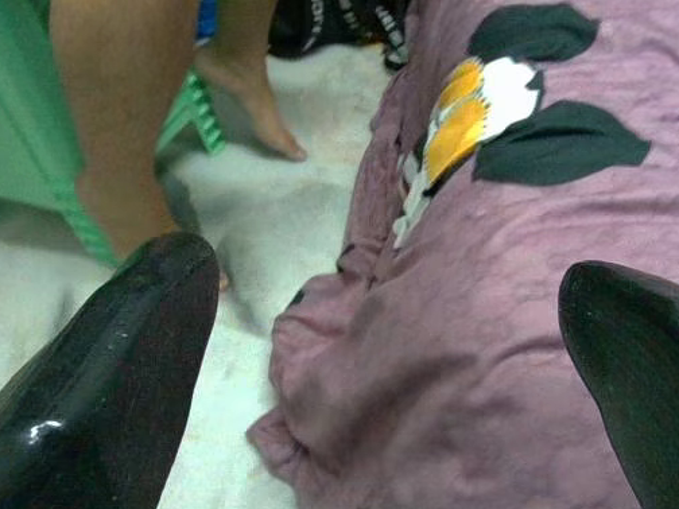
(1) What's the z-distance of the spot at pixel (x=251, y=210) from the camera? (in cm)
Solution: 87.8 centimetres.
(2) What depth would a depth sensor at the camera report for the spot at pixel (x=465, y=214)? (in cm)
Solution: 29.6 centimetres.
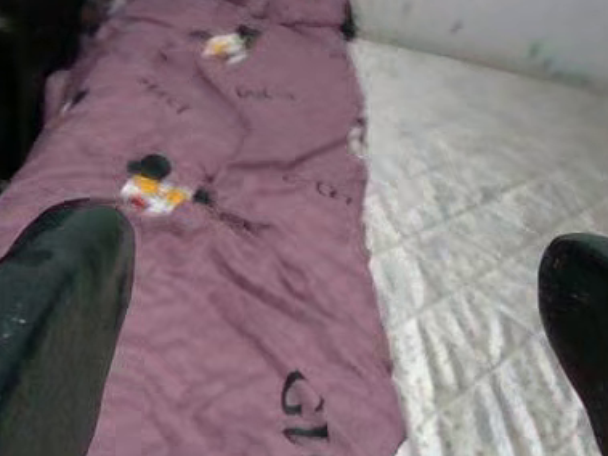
(3) What's the z-distance of the spot at pixel (x=154, y=137) from the camera? (in cm)
Solution: 84.0 centimetres.
(4) What depth would a depth sensor at the camera report for the spot at pixel (x=329, y=320)? (in cm)
Solution: 62.8 centimetres.
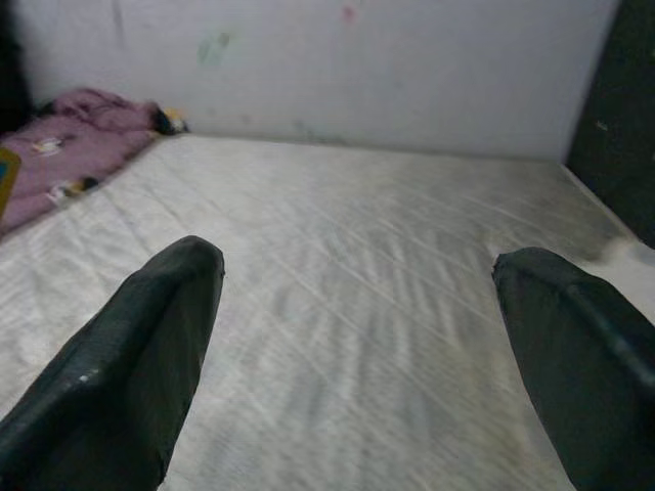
(5) What's the z-distance of the spot at pixel (x=621, y=345) from the camera? (in cm)
Solution: 6.3 centimetres.
(6) What depth would a depth sensor at the camera report for the spot at pixel (x=221, y=448)? (in cm)
Solution: 46.9 centimetres.
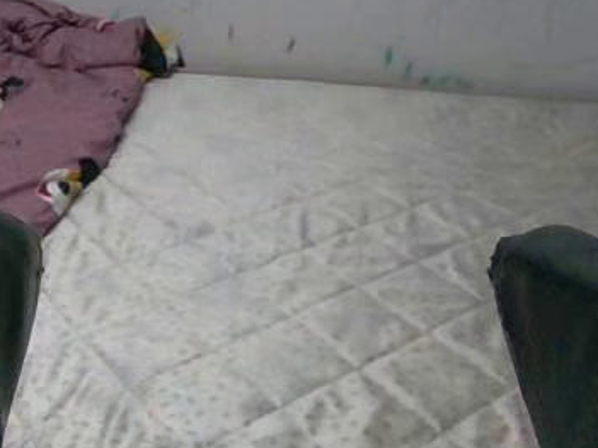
(7) What's the z-distance of the spot at pixel (x=69, y=162) from the camera? (in cm)
Solution: 92.7 centimetres.
(8) What depth would a depth sensor at the camera report for the spot at pixel (x=363, y=234)? (in cm)
Solution: 87.5 centimetres.
